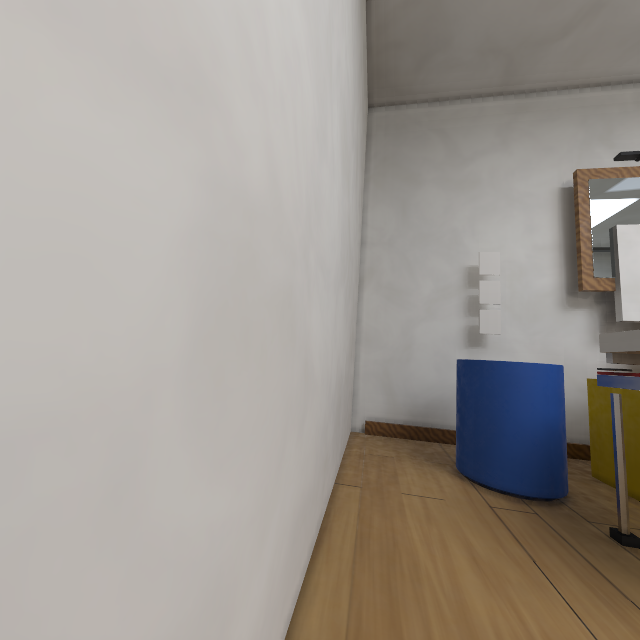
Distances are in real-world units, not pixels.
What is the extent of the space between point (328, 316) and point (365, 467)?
0.925m

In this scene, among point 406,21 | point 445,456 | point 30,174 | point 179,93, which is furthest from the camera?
point 406,21

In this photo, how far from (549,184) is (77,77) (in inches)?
108.03

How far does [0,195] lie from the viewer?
0.104 meters

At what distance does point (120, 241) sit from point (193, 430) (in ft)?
0.481

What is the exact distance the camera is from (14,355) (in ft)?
0.362

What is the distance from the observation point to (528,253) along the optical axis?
6.626ft

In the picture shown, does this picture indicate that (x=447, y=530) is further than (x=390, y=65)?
No

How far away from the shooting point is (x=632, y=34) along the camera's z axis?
1.762m

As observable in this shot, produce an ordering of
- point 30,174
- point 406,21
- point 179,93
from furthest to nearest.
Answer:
point 406,21 > point 179,93 > point 30,174

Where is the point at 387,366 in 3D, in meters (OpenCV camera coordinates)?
(0.489, 0.337, 2.084)

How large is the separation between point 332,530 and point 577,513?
0.956 m

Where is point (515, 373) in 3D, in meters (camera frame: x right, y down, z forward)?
(0.830, 0.227, 1.222)

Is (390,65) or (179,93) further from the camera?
(390,65)

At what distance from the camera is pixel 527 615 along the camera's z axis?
611mm

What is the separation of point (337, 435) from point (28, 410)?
1221mm

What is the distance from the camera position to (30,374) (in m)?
0.116

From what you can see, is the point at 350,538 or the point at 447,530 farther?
the point at 447,530

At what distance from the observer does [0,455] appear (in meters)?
0.108

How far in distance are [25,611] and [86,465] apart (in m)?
0.054

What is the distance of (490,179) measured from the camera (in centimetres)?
213.8

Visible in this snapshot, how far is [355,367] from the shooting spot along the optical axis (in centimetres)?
212.4

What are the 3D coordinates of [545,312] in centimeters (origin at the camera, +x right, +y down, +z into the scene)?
(152.7, -5.1, 194.8)
